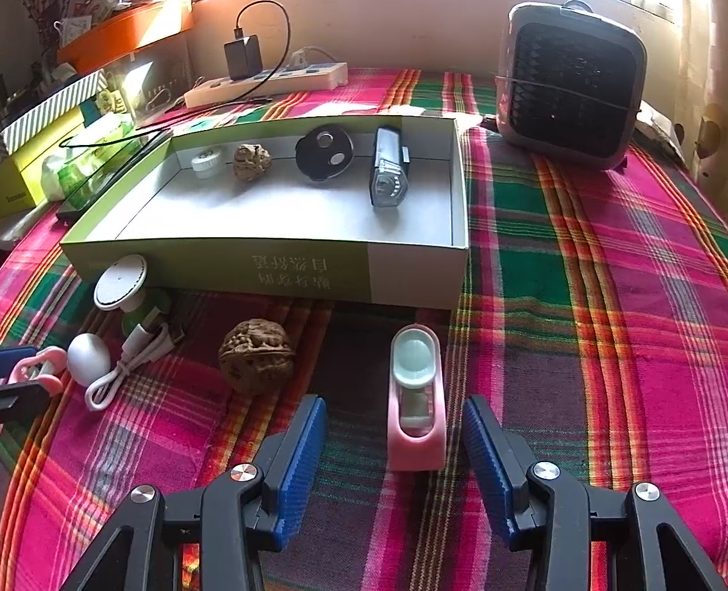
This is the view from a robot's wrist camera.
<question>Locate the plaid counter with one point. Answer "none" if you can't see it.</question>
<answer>(653, 332)</answer>
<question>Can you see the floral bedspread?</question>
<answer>no</answer>
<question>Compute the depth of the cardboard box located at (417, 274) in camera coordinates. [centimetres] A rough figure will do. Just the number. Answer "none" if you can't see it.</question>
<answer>14</answer>
